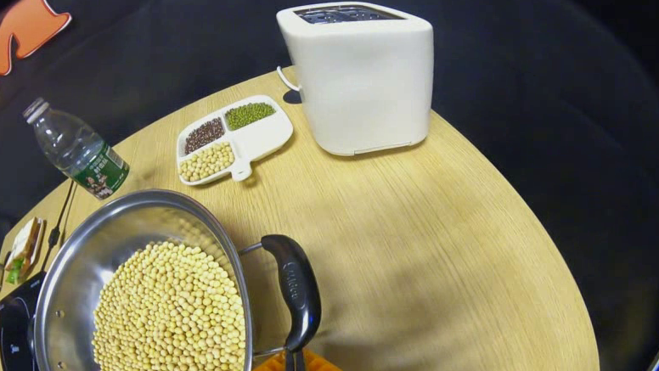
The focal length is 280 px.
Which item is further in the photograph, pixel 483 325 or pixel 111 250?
pixel 111 250

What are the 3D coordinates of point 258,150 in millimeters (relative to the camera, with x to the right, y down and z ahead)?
(-69, -42, 277)

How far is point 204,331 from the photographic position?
162 mm

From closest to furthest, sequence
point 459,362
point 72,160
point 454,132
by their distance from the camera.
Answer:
point 459,362 < point 72,160 < point 454,132

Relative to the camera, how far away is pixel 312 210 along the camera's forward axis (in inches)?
9.05

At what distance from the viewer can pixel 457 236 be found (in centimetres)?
19.5

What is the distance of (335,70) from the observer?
7.60 inches

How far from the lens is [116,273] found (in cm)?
20.4

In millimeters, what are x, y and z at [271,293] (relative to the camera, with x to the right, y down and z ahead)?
(-41, 87, 183)

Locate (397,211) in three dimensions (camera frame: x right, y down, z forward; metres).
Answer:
(0.054, 0.021, 0.218)

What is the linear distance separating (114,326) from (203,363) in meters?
0.11

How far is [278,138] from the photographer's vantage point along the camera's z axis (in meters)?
0.29

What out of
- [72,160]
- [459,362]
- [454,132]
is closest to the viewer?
[459,362]

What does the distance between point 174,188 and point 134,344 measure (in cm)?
19.6

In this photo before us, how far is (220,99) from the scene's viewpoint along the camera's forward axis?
434 mm

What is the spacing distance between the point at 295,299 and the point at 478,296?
129 millimetres

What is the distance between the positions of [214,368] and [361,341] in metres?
0.11

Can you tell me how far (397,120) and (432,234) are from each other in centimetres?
11.2

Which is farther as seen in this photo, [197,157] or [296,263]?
[197,157]

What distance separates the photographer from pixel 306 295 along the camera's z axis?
121 millimetres

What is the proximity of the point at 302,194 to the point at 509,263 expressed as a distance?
0.18m

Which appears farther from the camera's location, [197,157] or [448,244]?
[197,157]

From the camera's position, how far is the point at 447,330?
147 mm
